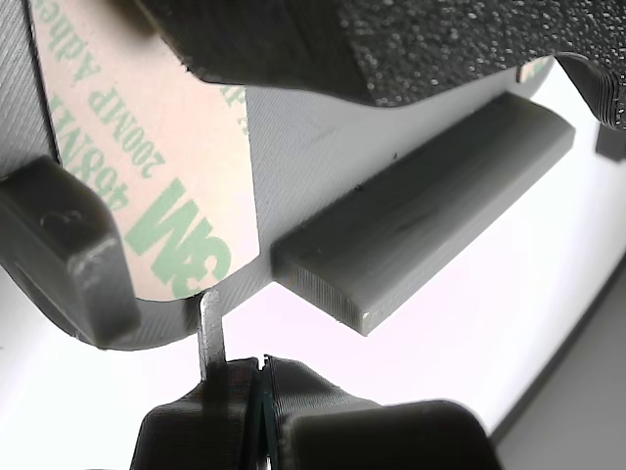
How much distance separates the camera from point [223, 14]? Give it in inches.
about 2.3 inches

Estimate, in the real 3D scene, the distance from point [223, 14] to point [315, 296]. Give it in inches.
about 2.5 inches

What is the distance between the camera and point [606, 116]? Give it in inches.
about 3.3 inches

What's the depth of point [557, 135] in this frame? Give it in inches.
about 6.1 inches

